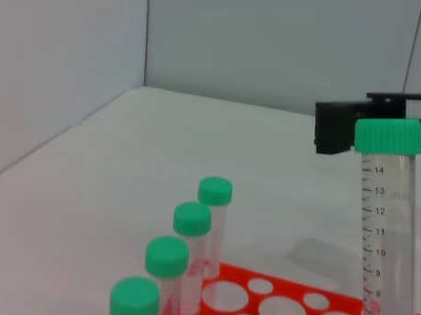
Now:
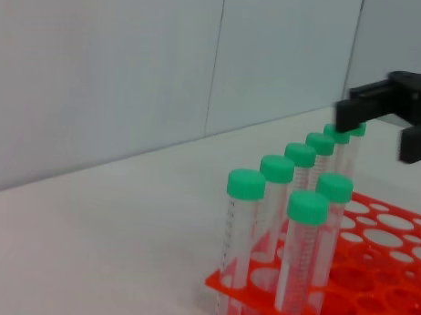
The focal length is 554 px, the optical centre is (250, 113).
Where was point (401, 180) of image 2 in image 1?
[242, 188]
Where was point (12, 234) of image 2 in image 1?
out of view
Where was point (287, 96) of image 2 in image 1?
[79, 93]
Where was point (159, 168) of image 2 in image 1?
out of view
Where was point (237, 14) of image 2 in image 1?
out of view
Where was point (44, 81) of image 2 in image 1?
out of view
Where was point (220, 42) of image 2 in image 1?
out of view
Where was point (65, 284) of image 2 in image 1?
out of view
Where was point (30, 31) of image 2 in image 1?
out of view
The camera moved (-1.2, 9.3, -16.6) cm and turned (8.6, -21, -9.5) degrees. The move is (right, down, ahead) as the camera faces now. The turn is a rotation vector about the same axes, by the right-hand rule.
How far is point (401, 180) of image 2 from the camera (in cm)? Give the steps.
Same point in image 1: (242, 188)
Lens distortion: small
Without the rotation = (242, 188) rotated by (-8.6, 21, 9.5) degrees = (435, 299)
Parallax in y = 299 − 180 = 119 px
Pixels from centre = 299 − 113 = 186 px
Depth = (focal length × move down − pixels from centre × move ahead) / parallax = (554 × 9.3 − 186 × (-16.6)) / 119 = (5152.2 − (-3087.6)) / 119 = 8239.8 / 119 = 69.2 cm
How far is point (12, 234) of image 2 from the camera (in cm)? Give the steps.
Same point in image 1: out of view, so can't triangulate
Depth by eye ≈ 42.7 cm
